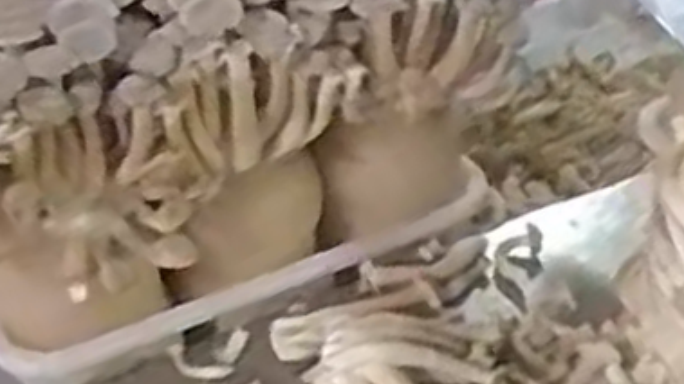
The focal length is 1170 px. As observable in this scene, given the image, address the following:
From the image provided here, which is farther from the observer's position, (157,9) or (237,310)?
(237,310)

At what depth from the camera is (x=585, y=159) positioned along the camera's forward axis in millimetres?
1380

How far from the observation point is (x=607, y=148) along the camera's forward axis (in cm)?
142.0

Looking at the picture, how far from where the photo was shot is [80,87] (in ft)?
2.56

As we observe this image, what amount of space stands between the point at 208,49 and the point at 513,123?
704mm

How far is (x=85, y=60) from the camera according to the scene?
785mm

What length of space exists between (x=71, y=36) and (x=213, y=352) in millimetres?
284

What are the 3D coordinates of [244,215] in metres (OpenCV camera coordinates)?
(-0.080, 0.020, 0.976)

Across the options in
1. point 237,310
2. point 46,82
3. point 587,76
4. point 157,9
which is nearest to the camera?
point 46,82

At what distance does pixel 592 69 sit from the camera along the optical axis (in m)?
1.54

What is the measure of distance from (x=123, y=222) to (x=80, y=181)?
46 millimetres

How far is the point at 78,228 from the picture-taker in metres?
0.83

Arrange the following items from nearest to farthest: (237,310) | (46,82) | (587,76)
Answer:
(46,82), (237,310), (587,76)

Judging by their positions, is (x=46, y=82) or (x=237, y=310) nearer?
(x=46, y=82)

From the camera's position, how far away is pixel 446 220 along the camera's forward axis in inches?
39.74

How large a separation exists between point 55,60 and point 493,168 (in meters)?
0.73

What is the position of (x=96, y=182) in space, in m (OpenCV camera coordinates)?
(-0.170, -0.006, 0.840)

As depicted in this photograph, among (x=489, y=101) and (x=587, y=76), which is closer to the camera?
(x=489, y=101)

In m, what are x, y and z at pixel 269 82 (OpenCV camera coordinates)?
(-0.051, -0.079, 0.849)

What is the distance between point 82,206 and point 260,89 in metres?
0.15

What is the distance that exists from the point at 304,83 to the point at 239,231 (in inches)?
6.77

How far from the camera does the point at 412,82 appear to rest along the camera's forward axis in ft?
3.02

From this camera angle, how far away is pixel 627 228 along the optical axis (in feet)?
3.56
